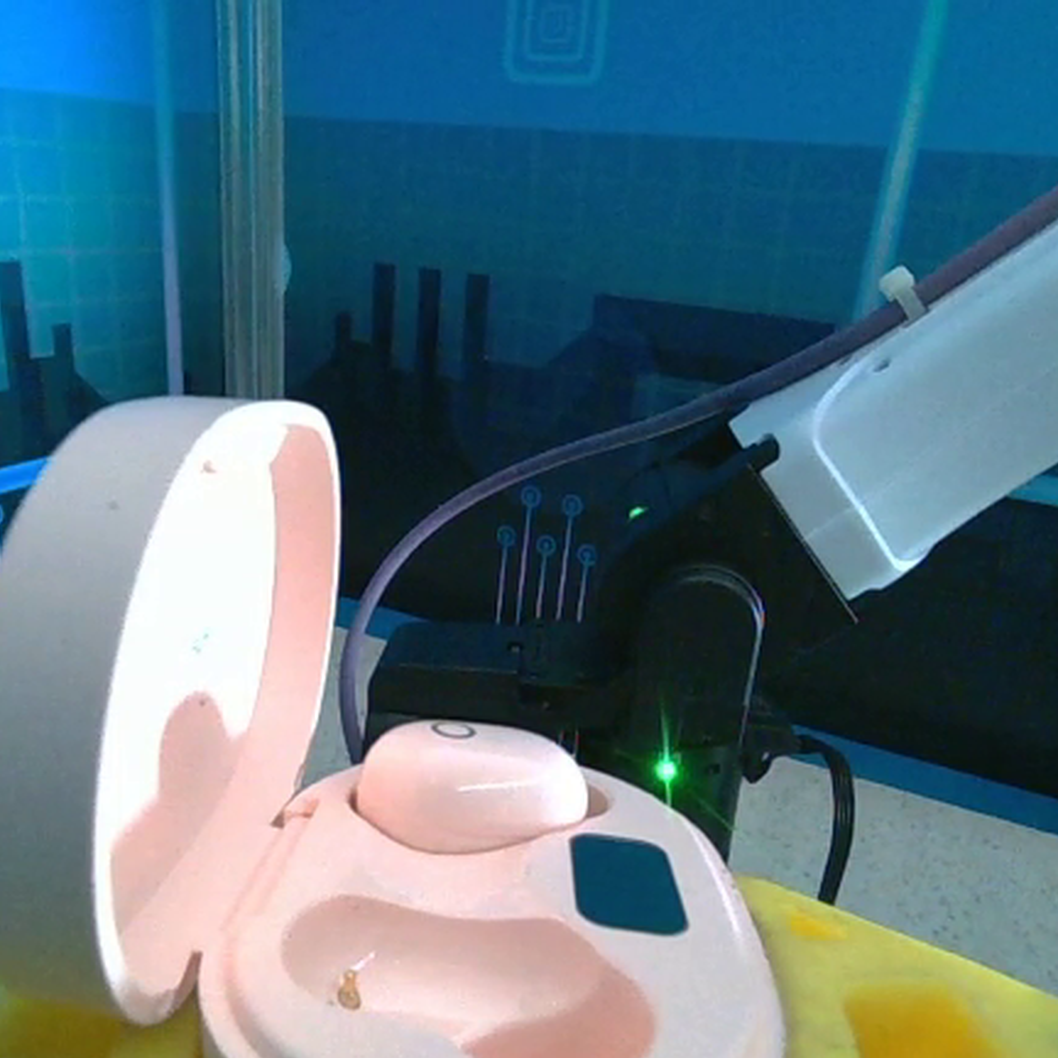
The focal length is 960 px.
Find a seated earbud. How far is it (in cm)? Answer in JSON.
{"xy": [471, 784], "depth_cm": 8.0}
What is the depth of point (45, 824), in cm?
4.8
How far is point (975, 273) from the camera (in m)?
0.255
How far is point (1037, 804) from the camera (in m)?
0.665
